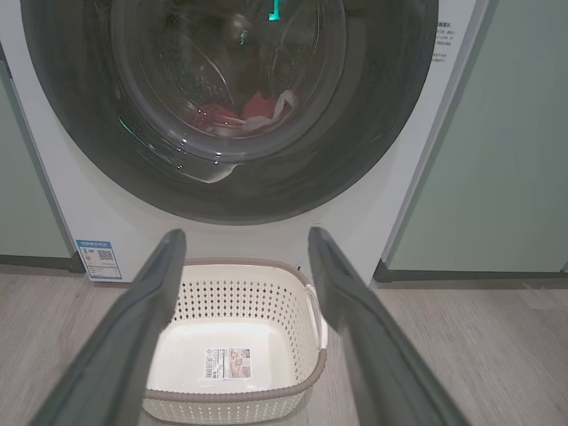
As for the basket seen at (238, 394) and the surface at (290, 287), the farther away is the surface at (290, 287).
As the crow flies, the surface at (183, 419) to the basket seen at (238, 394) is 148 millimeters.
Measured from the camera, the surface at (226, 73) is 499 millimeters away.
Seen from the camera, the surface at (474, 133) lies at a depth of 517 millimeters.
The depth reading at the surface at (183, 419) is 449 millimeters.
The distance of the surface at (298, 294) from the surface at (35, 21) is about 541 millimeters.
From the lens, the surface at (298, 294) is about 562 millimeters away.
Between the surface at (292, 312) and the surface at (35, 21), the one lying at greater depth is the surface at (292, 312).
